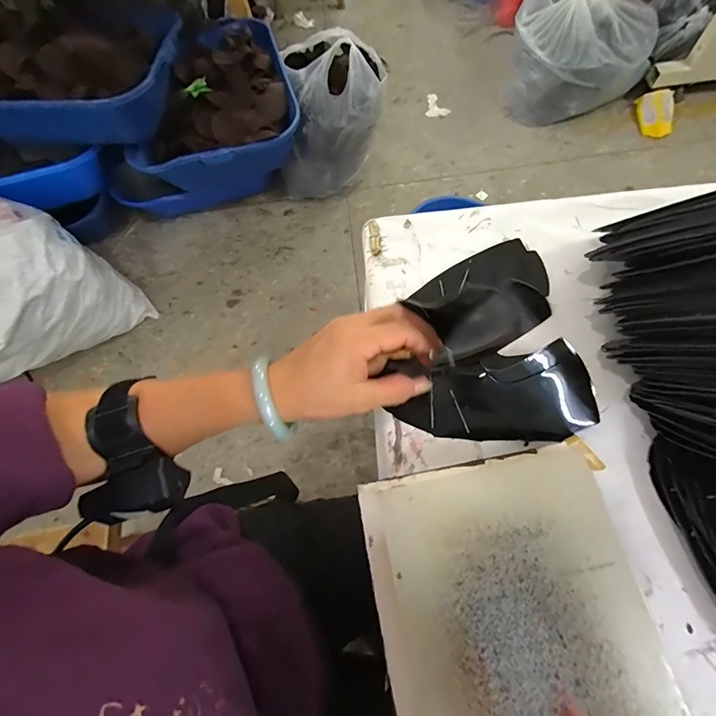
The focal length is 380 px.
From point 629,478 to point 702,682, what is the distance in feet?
0.472

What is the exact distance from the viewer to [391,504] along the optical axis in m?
0.309

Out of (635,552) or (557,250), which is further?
(557,250)

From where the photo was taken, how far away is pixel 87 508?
0.289 meters

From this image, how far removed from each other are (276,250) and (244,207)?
215mm

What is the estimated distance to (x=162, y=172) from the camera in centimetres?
106.6

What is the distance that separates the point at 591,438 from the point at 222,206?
1402mm

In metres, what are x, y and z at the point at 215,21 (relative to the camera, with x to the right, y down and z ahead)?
(-0.477, -1.134, 1.259)

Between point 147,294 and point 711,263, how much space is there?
4.552 feet

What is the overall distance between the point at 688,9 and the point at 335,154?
1.321 metres

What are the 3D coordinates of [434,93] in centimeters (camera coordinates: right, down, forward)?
(30.8, -105.8, 147.1)

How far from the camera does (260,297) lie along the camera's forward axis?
1.239 meters

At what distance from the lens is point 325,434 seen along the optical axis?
3.515 feet

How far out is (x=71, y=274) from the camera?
104.6 cm

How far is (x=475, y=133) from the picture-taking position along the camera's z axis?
1351 millimetres

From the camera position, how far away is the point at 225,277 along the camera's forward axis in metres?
1.296

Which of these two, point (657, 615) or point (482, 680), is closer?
point (482, 680)

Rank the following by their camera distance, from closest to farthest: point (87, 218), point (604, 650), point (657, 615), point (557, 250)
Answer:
point (604, 650), point (657, 615), point (557, 250), point (87, 218)

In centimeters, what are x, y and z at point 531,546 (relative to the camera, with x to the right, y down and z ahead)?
(13.0, 14.0, 28.6)

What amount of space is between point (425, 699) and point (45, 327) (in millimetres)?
1197

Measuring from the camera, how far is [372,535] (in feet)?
1.048

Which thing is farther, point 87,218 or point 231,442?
point 87,218

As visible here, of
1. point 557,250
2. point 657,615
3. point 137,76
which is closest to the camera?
point 657,615
